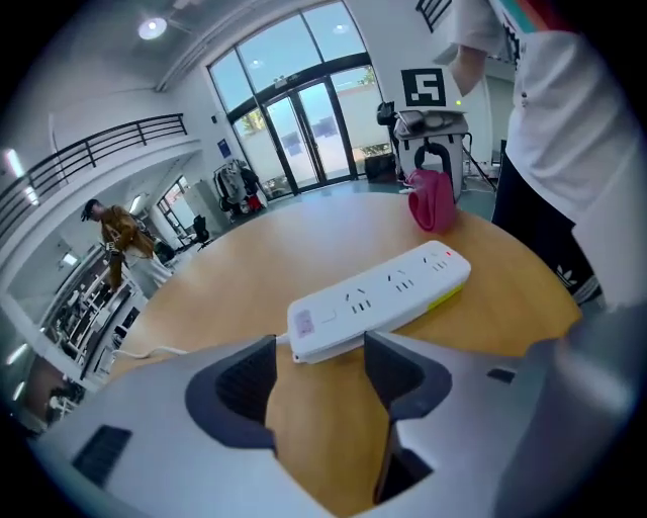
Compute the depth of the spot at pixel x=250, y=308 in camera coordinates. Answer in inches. Maybe 9.1 in.
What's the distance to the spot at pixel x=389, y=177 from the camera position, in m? It's about 2.978 m away.
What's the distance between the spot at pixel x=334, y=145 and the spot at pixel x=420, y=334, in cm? I get 404.6 cm.
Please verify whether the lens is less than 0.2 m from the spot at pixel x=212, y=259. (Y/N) N
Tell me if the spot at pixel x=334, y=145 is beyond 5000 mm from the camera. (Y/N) N
